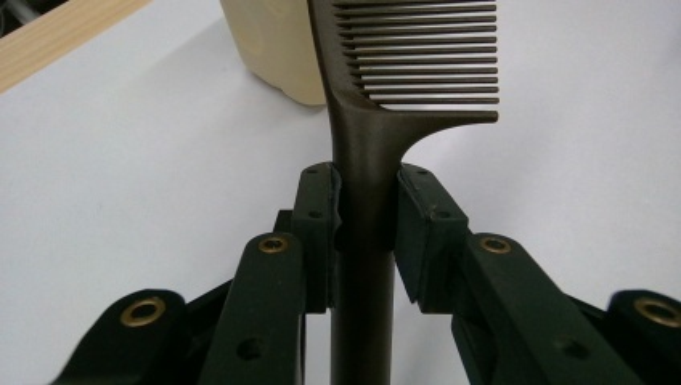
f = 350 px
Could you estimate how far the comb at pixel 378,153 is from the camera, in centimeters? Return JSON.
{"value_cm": 9.3}
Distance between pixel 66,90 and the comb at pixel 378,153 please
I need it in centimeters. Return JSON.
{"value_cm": 26.5}
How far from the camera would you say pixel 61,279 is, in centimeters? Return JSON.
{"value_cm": 18.0}
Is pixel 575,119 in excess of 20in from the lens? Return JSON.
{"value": false}
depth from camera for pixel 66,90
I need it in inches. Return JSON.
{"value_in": 9.7}
